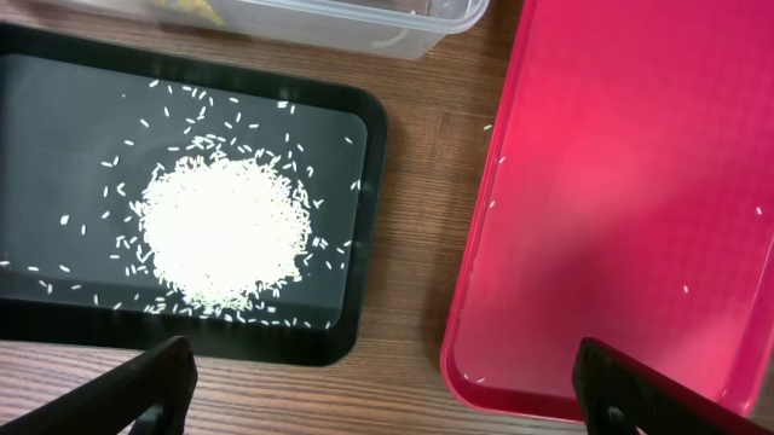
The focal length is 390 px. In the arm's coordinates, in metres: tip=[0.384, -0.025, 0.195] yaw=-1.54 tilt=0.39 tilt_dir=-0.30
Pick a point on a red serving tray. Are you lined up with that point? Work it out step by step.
Red serving tray: pixel (622, 230)
Spot straight below the gripper: (351, 239)
Error right in the image ≈ 0.226 m
Error up in the image ≈ 0.004 m
Image right, in the arm's axes = (cos(yaw), sin(yaw)) = (cos(-1.54), sin(-1.54)) = (0.031, -1.000)
Image up, in the arm's axes = (-sin(yaw), cos(yaw)) = (1.000, 0.031)
Move = error right × image right + error up × image up = 0.226 × (0.031, -1.000) + 0.004 × (1.000, 0.031) = (0.011, -0.226) m
Target = tip + move = (0.384, -0.025) + (0.011, -0.226) = (0.395, -0.251) m
Distance to move = √(0.011² + (-0.226)²) = 0.226 m
Lined up (within 0.02 m)? 0.226 ≥ 0.02, so no
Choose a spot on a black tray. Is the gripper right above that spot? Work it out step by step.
Black tray: pixel (79, 97)
Spot straight below the gripper: (351, 239)
Error right in the image ≈ -0.181 m
Error up in the image ≈ 0.098 m
Image right, in the arm's axes = (cos(yaw), sin(yaw)) = (cos(-1.54), sin(-1.54)) = (0.031, -1.000)
Image up, in the arm's axes = (-sin(yaw), cos(yaw)) = (1.000, 0.031)
Move = error right × image right + error up × image up = -0.181 × (0.031, -1.000) + 0.098 × (1.000, 0.031) = (0.092, 0.184) m
Target = tip + move = (0.384, -0.025) + (0.092, 0.184) = (0.476, 0.159) m
Distance to move = √(0.092² + 0.184²) = 0.206 m
Lined up (within 0.02 m)? 0.206 ≥ 0.02, so no
